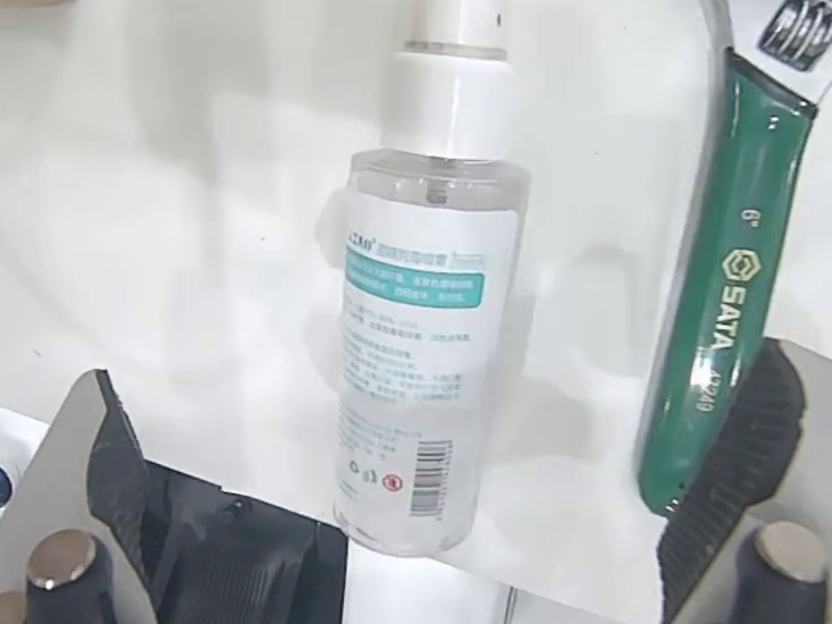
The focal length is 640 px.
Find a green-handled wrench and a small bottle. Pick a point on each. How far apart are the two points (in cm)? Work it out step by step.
Green-handled wrench: at (800, 3), depth: about 11.9 cm
Small bottle: at (435, 206), depth: about 12.6 cm
Gap in the image plane: about 8.2 cm
Depth gap = 12.6 - 11.9 = 0.7 cm
Straight-line distance = sqrt(gap in the image plane^2 + depth gap^2) = sqrt(8.2^2 + 0.7^2) = 8.2 cm
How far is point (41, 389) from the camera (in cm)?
21.4
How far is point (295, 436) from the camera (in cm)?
19.7
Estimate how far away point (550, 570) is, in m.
0.194
